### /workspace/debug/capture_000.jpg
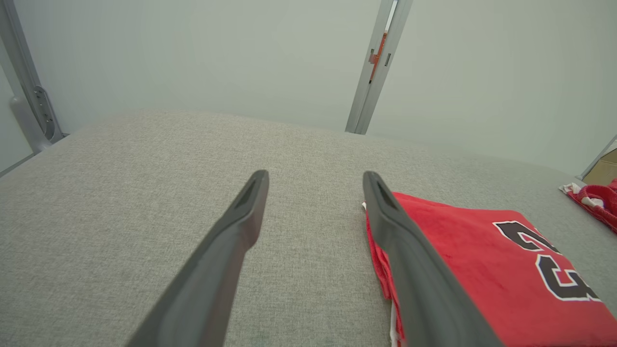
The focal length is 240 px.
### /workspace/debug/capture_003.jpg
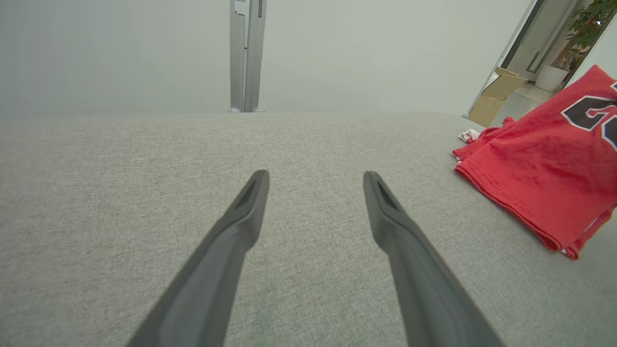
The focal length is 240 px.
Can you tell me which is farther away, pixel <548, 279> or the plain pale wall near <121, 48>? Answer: The farther one is the plain pale wall near <121, 48>.
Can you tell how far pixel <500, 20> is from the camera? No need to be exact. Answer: Approximately 82 cm.
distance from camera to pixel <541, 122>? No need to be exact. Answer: Around 29 cm.
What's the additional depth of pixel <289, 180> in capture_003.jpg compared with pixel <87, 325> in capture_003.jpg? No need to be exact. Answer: The gap is 12 cm.
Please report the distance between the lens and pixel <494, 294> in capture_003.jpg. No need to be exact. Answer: It's roughly 18 cm from the lens.
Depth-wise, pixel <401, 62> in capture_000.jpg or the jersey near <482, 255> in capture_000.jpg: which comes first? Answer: The jersey near <482, 255> in capture_000.jpg is closer.
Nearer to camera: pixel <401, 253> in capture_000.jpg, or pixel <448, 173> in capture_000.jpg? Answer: Pixel <401, 253> in capture_000.jpg, by the look of it.
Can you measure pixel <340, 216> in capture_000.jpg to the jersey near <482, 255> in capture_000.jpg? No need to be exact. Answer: Somewhere around 14 cm.
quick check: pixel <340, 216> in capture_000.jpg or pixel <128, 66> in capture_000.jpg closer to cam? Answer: Pixel <340, 216> in capture_000.jpg, I think.
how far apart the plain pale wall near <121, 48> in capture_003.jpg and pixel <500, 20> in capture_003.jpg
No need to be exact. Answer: approx 118 cm
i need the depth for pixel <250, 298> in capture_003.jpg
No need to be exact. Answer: It's roughly 14 cm from the lens.
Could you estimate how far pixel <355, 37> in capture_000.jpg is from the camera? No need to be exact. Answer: It's roughly 64 cm from the lens.
